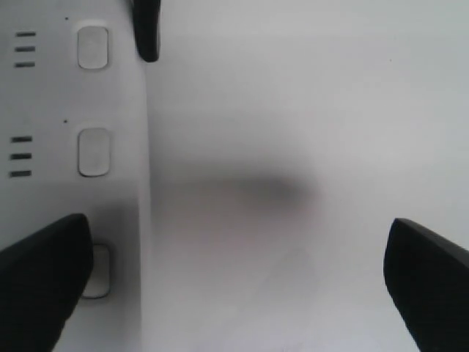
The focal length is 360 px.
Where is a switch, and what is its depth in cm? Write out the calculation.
Location: (98, 272)
Endpoints: (94, 298), (106, 247)
Size in the image = √((106 − 94)² + (298 − 247)²) = 52 px
Actual size ≈ 1.6 cm
Distance from the camera = focal length × actual size / size in the image = 360 × 1.6 / 52 = 11.1 cm
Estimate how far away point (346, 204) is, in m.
0.155
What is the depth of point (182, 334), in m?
0.142
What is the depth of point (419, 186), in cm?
15.7
